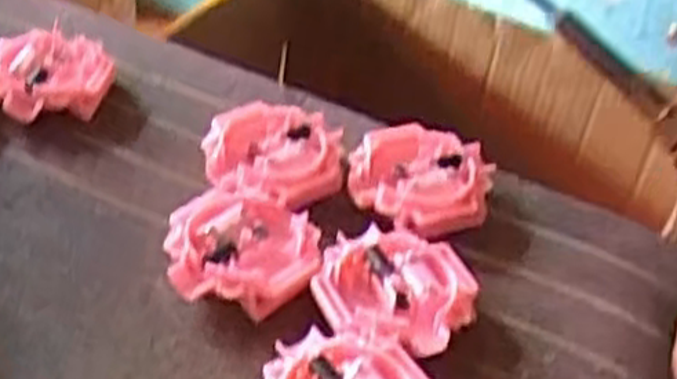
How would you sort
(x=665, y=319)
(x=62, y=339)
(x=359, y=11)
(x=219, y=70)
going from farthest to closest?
(x=359, y=11) → (x=219, y=70) → (x=665, y=319) → (x=62, y=339)

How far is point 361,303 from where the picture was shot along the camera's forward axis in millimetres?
339

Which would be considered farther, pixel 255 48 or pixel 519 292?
pixel 255 48

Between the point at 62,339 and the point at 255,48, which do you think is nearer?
the point at 62,339

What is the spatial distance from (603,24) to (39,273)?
3.912 feet

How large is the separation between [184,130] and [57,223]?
0.237 feet

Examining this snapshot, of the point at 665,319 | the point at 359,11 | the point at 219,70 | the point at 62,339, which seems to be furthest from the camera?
the point at 359,11

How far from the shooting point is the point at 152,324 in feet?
1.12

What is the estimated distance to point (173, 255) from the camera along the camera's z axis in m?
0.35

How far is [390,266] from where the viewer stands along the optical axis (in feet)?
1.16

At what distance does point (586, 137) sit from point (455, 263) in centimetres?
62.6

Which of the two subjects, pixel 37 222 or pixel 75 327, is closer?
pixel 75 327

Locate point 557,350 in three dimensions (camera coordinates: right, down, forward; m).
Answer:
(0.073, 0.054, 0.349)

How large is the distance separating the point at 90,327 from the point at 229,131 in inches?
3.98

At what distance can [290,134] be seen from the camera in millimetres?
403

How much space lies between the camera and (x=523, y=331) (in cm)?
35.4

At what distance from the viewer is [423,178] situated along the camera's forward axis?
389 millimetres

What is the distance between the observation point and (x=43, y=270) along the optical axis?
1.159ft

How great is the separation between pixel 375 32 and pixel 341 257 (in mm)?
529

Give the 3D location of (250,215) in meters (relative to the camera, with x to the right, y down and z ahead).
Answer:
(-0.031, 0.009, 0.364)

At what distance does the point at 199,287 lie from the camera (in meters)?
0.34

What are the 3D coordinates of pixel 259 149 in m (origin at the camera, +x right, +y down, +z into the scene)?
(-0.030, -0.015, 0.395)

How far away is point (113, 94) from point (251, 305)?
0.14m
